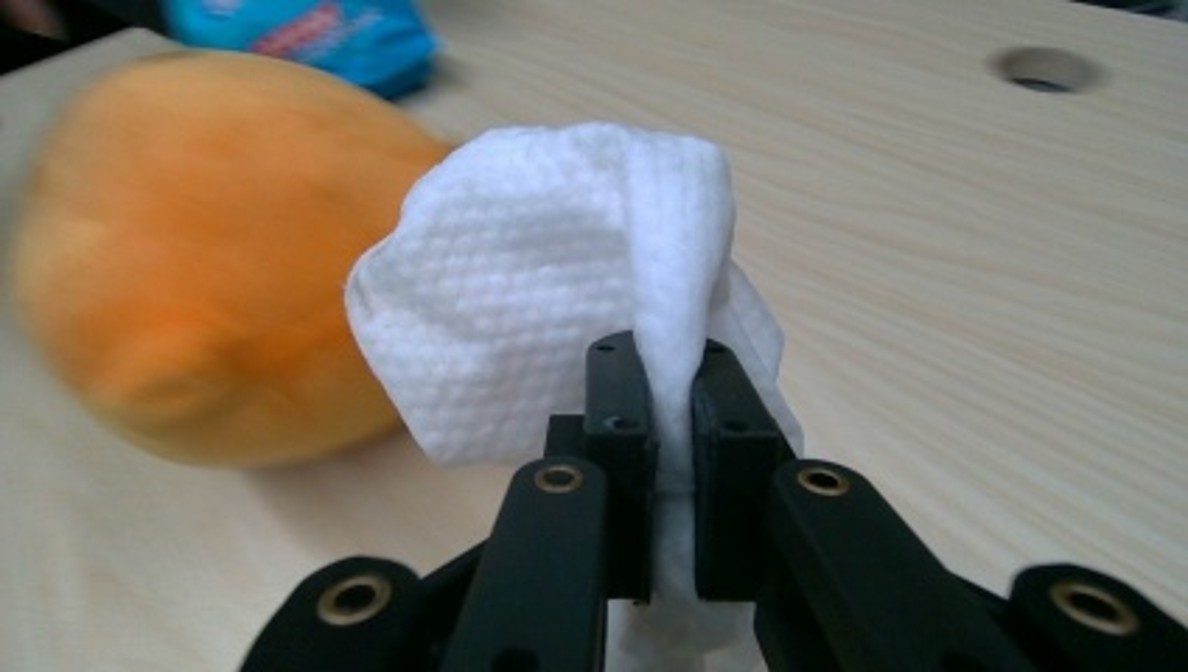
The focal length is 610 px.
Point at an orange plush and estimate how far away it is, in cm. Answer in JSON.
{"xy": [228, 169], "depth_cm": 14.1}
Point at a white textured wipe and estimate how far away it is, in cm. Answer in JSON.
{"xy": [558, 245], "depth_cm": 10.7}
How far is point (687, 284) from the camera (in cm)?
9.6
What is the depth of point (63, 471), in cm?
21.1
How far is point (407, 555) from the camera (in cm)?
18.0
